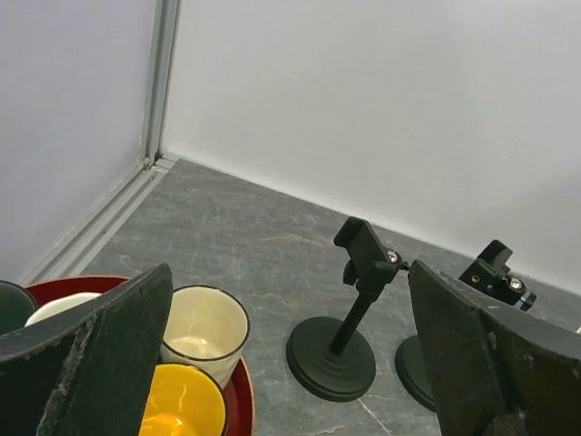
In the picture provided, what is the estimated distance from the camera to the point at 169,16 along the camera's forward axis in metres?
0.655

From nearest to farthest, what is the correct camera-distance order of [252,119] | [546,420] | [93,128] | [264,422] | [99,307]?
[546,420]
[99,307]
[264,422]
[93,128]
[252,119]

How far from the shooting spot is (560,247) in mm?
789

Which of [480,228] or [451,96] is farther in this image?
[480,228]

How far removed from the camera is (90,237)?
0.560m

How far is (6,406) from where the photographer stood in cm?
6.4

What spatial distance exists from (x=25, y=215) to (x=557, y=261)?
90.0 cm

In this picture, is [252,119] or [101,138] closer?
[101,138]

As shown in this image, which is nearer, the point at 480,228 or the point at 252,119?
the point at 252,119

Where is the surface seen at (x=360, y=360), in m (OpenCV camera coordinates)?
(0.085, 0.172, 0.497)

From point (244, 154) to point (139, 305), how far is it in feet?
2.237

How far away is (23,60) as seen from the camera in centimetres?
39.7

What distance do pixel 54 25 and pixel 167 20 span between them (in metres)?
0.266

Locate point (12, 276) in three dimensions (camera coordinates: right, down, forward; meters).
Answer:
(-0.327, 0.068, 0.485)

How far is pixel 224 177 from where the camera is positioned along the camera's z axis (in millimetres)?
759

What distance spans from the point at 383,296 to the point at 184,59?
1.679ft

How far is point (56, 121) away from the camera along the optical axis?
0.479 m

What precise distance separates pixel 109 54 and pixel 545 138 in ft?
2.256

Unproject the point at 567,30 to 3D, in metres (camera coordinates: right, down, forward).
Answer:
(0.408, -0.277, 0.601)

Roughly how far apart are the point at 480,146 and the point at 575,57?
0.183 metres

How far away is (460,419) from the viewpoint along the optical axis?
105 mm

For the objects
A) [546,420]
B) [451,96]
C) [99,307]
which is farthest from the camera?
[451,96]

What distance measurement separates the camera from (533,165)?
28.10 inches
